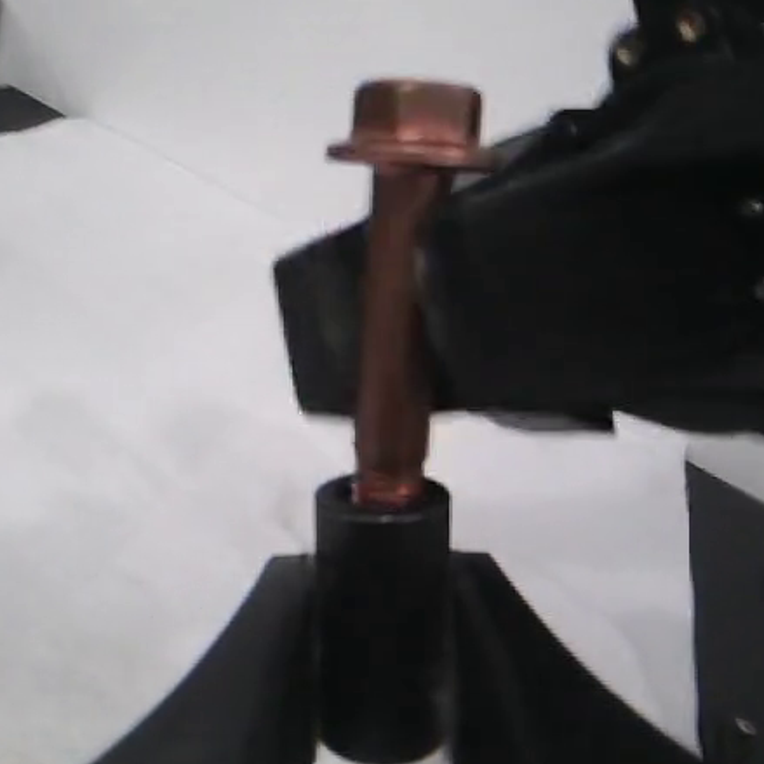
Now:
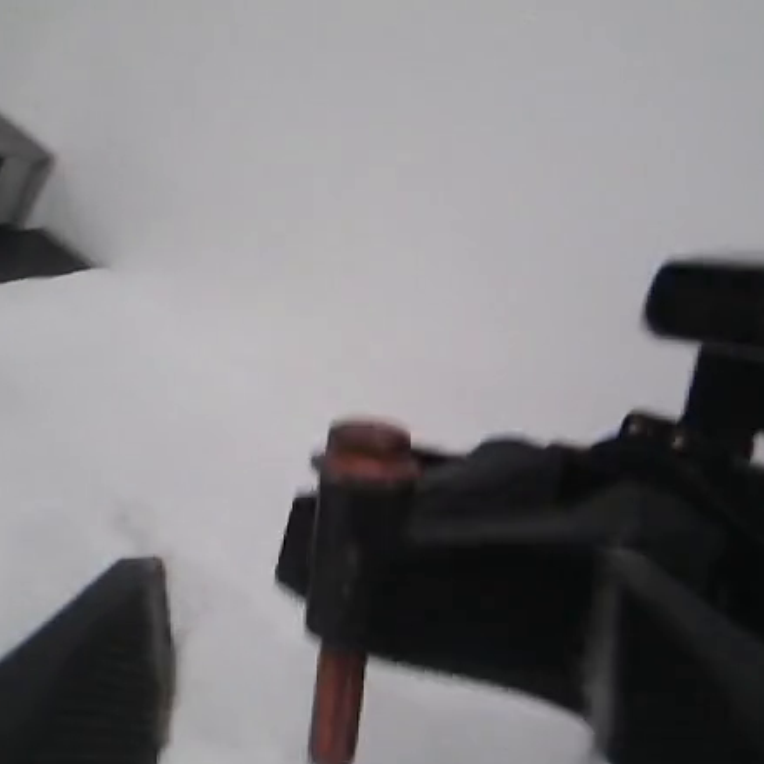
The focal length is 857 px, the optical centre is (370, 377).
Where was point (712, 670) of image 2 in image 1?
on the gripper
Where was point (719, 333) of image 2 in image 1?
moved
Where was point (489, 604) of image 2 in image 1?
moved
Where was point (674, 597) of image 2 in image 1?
on the gripper
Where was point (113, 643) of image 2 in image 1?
on the gripper
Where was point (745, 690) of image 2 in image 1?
on the gripper
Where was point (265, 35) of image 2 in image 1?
out of view
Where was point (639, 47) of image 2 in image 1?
out of view
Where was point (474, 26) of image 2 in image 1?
out of view
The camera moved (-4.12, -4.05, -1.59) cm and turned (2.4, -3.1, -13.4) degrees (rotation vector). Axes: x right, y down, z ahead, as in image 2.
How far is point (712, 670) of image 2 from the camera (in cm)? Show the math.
Match in image 1: it moves with the camera, so can't triangulate
Depth ≈ 8.5 cm
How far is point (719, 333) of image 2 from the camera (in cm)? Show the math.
Match in image 1: it moved, so can't triangulate
Depth ≈ 19.6 cm
